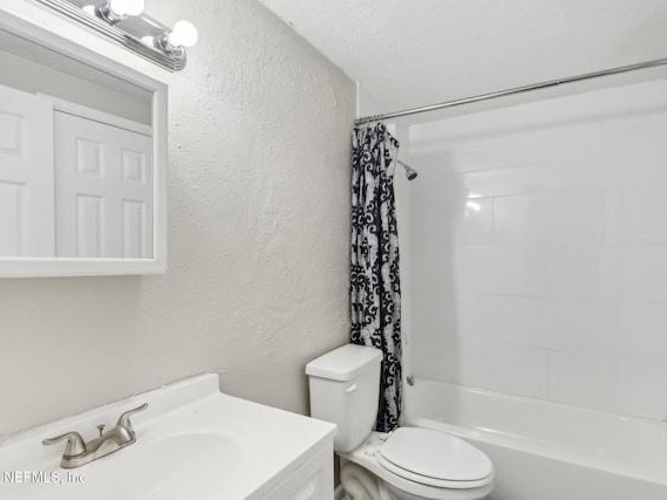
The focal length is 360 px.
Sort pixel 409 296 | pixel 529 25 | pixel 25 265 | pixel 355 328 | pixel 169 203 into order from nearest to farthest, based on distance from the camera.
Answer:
pixel 25 265 → pixel 169 203 → pixel 529 25 → pixel 355 328 → pixel 409 296

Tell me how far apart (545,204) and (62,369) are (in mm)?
2413

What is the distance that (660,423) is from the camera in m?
1.88

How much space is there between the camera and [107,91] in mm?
882

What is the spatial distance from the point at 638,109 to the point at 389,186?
4.75ft

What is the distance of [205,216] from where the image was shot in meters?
1.17

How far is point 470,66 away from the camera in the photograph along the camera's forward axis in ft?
6.02

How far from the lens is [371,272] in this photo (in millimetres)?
1888

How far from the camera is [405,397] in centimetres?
220

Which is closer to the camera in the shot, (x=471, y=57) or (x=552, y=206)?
(x=471, y=57)

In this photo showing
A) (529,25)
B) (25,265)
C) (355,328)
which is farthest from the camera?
(355,328)

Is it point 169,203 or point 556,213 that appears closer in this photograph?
point 169,203

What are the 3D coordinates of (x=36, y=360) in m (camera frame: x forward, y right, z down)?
(0.79, -0.66, 0.24)

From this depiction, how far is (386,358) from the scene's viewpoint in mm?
1940

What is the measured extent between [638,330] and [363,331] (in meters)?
1.51

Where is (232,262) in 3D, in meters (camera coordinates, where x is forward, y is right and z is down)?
(1.27, -0.36, 0.05)

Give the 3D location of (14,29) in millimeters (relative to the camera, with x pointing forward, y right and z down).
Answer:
(702, -625, -432)

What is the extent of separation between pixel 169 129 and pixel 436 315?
6.74ft

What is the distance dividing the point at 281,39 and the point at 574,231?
1.91 m

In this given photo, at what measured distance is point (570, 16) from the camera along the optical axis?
145 cm

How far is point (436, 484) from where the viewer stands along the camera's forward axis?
1358 millimetres

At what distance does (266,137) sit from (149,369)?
92 centimetres

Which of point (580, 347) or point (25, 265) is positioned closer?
point (25, 265)
